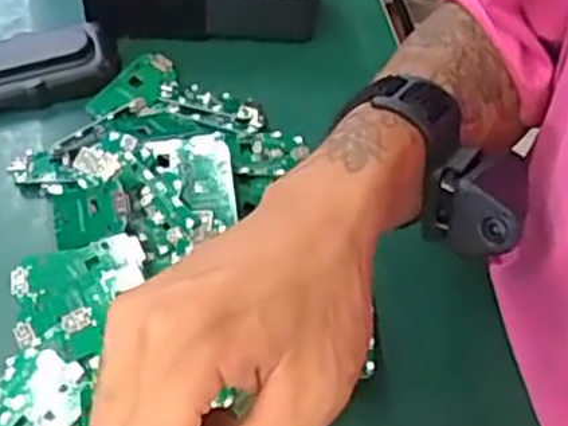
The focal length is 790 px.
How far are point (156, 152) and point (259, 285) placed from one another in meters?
0.23

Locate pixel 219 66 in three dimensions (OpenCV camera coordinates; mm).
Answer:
(-44, -99, 536)

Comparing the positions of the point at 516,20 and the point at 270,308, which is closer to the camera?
the point at 270,308

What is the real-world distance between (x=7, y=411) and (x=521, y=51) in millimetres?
310

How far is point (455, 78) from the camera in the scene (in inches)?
14.63

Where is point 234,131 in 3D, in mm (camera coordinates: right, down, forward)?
(-31, -51, 492)

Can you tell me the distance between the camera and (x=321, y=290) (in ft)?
0.83

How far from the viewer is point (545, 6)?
0.37m

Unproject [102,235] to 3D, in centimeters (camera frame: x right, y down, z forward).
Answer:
(-10.1, 1.3, 44.2)

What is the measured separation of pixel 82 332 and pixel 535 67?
0.865ft

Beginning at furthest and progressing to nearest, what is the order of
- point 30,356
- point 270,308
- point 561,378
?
point 30,356, point 561,378, point 270,308

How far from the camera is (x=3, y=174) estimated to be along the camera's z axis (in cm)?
48.3

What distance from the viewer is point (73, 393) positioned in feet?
1.30

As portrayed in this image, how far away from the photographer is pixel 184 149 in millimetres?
454

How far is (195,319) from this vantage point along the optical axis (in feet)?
0.76

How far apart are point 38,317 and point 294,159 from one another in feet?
0.58

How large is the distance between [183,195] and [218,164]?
1.05 inches

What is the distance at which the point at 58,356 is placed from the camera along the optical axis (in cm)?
40.7

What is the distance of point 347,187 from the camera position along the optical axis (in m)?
0.29

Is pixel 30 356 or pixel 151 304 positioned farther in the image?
pixel 30 356

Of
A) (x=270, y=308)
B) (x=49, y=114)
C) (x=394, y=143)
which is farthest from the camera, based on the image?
(x=49, y=114)

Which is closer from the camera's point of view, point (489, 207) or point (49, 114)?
point (489, 207)
